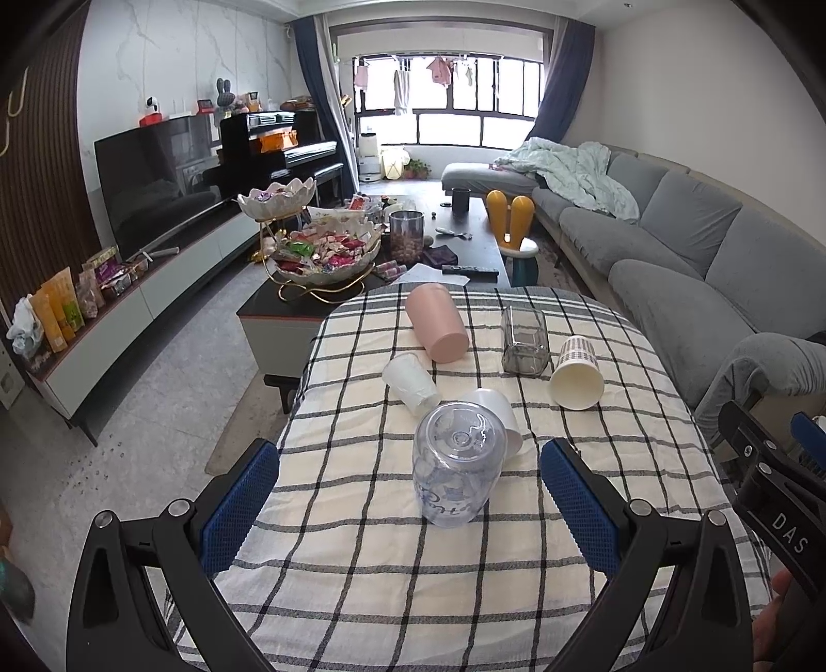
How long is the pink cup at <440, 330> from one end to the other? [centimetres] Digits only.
12.2
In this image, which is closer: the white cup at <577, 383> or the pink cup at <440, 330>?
white cup
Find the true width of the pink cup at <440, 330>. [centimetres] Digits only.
6.7
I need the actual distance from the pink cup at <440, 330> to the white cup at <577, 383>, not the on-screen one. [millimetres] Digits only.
192
